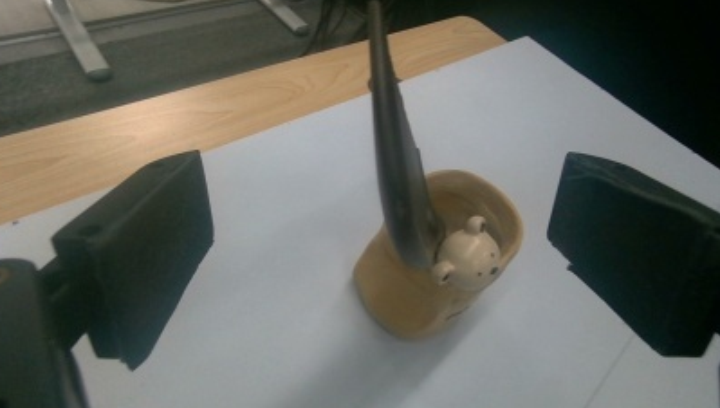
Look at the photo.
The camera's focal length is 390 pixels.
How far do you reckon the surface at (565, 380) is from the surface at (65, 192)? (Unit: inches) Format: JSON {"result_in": 14.5}
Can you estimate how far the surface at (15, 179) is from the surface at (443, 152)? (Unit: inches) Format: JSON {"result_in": 13.2}
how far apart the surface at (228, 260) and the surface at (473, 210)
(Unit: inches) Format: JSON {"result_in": 6.3}
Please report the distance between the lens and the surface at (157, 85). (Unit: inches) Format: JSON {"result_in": 49.2}
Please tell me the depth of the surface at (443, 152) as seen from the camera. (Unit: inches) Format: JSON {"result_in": 14.3}
